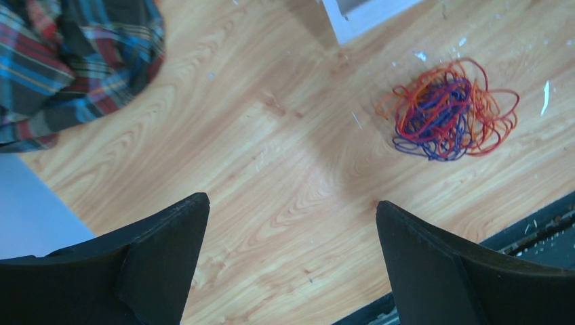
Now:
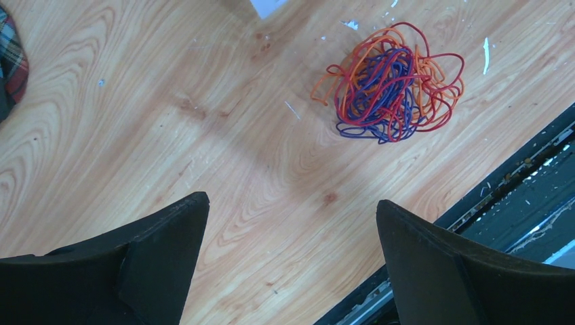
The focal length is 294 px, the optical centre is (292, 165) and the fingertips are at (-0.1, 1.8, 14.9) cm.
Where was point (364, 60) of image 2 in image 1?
[426, 86]
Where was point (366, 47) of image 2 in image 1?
[430, 75]
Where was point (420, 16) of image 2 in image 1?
[485, 56]
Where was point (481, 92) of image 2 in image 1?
[536, 130]
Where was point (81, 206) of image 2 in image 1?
[172, 170]
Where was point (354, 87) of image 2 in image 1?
[414, 107]
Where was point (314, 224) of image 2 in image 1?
[357, 224]
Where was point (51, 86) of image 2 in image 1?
[176, 73]
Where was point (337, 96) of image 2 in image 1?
[398, 113]
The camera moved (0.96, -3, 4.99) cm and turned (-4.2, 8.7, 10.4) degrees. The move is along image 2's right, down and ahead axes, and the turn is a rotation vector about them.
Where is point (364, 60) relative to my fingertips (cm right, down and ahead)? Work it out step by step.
In image 1: (426, 86)
Lens distortion: small, but the point shifts too little to triangulate reliably
Depth by eye ≈ 25.1 cm
Right of the camera = (x − centre x) × depth ÷ focal length = (364 − 292) × 25.1 ÷ 294 = 6.1 cm
Down from the camera = (y − centre y) × depth ÷ focal length = (60 − 165) × 25.1 ÷ 294 = -9.0 cm
From the fingertips = (right, down, depth) − fingertips = (6.1, -9.0, 25.1) − (-0.1, 1.8, 14.9) = (6.2, -10.8, 10.2) cm
Would closing now pinch that exact spot? no
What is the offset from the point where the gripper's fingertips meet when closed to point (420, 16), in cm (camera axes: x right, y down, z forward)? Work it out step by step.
In image 1: (485, 56)
Lens distortion: small
Without the rotation = (485, 56) rotated by (4.2, -8.7, -10.4) degrees = (409, 12)
Disparity in x = 409 − 420 = -11 px
Pixels from centre = 409 − 292 = 117 px
Depth = (focal length × move right − pixels from centre × move ahead) ÷ disparity = (294 × 0.96 − 117 × 4.99) ÷ (-11) = (282.24 − 583.83) ÷ (-11) = -301.59 ÷ (-11) = 27.4 cm
Right of the camera ≈ 12.1 cm
Down from the camera ≈ -14.0 cm
From the fingertips = (right, down, depth) − fingertips = (12.1, -14.0, 27.4) − (-0.1, 1.8, 14.9) = (12.2, -15.8, 12.5) cm
Would closing now pinch that exact spot? no
